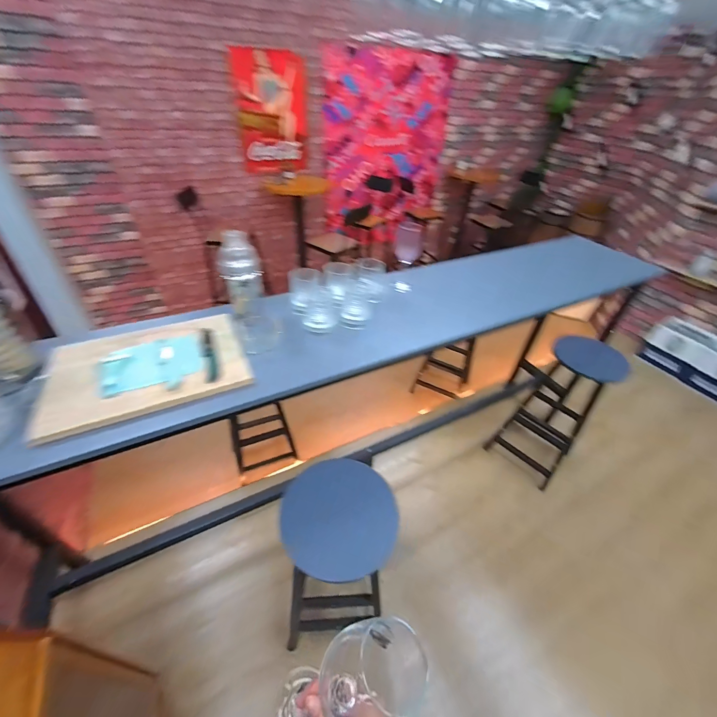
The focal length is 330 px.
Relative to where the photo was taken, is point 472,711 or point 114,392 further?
point 472,711

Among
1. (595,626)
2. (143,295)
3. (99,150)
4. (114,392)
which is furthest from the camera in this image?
(143,295)

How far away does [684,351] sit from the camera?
6.493 feet

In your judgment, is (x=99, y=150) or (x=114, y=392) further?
(x=99, y=150)

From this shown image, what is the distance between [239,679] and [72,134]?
2.654 m

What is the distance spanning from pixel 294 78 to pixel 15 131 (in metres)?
1.548

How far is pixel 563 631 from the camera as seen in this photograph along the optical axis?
1.265m

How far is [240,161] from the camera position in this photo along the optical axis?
7.376 ft

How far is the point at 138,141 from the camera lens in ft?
6.397

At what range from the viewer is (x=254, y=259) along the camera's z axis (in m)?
0.767

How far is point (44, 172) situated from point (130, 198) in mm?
395

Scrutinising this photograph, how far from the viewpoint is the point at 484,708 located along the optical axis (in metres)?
1.104

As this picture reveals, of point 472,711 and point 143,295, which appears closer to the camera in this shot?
point 472,711

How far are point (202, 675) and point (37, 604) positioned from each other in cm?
52.2

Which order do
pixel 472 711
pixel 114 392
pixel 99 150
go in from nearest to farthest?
pixel 114 392
pixel 472 711
pixel 99 150

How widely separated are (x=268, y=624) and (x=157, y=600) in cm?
40.7

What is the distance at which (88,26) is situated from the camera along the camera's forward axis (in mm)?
1588

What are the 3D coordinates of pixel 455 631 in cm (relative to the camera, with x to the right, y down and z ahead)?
(38.0, 107.5, 128.6)

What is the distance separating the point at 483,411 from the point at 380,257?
1.533 meters

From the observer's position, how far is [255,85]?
2062 mm

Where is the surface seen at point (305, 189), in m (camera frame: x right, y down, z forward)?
(-0.379, -1.207, 2.334)

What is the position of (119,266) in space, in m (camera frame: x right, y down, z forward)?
(-1.624, -0.623, 2.218)

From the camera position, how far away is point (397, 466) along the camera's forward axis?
160.3cm
